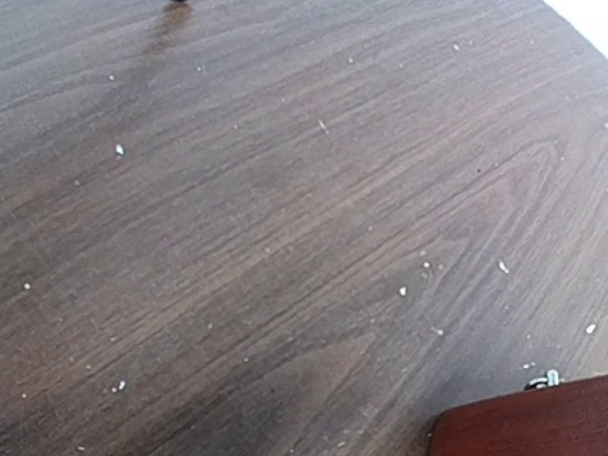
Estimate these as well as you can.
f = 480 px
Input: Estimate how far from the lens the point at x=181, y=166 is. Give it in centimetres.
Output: Approx. 22.3 cm.
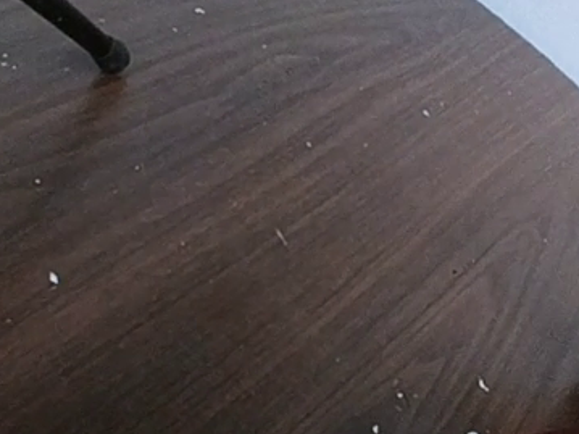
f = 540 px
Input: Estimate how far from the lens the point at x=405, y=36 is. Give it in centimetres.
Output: Approx. 42.7 cm.
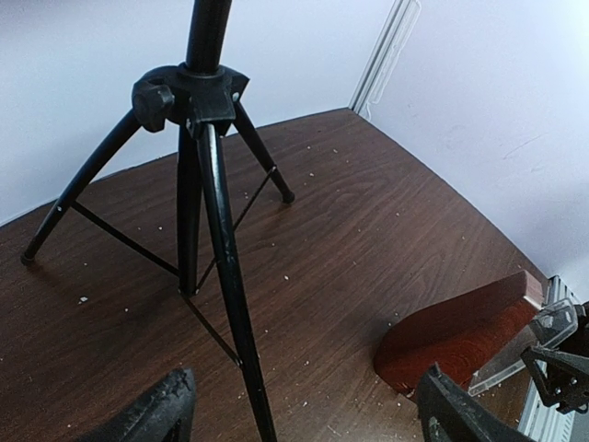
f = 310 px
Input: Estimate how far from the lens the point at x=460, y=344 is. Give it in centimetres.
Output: Approx. 25.2 cm.
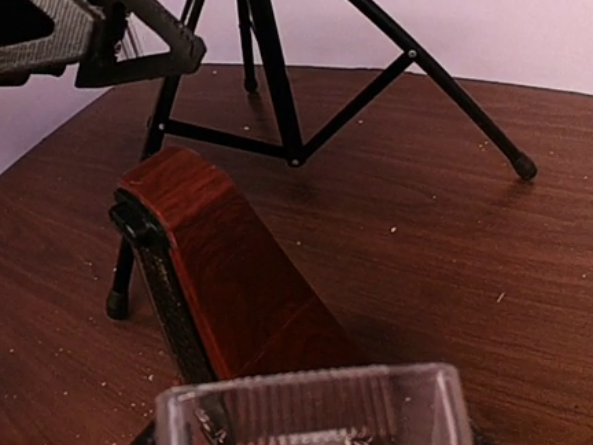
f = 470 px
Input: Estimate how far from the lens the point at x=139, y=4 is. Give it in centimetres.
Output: Approx. 20.0 cm.
